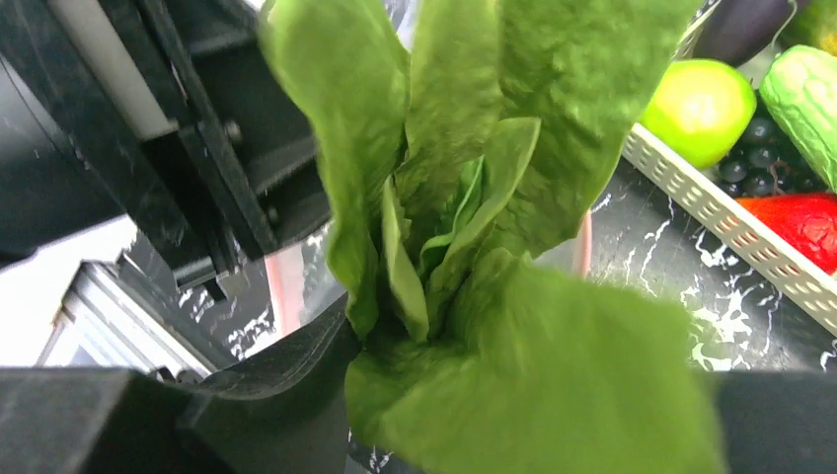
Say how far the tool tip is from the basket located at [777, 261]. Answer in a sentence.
Distance from the claw tips to the basket located at [777, 261] is estimated at 26.9 cm.
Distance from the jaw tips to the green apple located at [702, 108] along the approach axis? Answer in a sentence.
Along where the gripper points, the separation between its tips and the green apple located at [702, 108] is 16.5 cm.
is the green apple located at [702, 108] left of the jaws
No.
